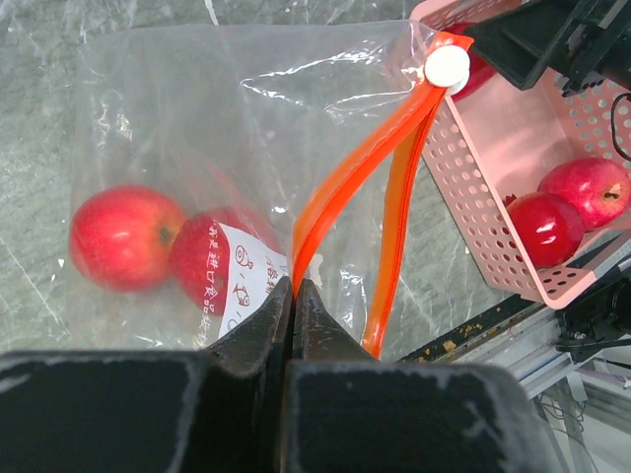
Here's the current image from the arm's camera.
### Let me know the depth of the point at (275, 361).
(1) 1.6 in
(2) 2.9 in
(2)

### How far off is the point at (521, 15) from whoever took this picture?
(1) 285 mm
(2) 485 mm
(1)

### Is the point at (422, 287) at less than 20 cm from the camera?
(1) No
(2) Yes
(1)

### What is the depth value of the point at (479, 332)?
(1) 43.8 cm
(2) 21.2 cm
(1)

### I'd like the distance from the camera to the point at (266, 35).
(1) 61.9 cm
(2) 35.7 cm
(2)

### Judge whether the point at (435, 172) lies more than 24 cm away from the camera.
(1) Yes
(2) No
(1)

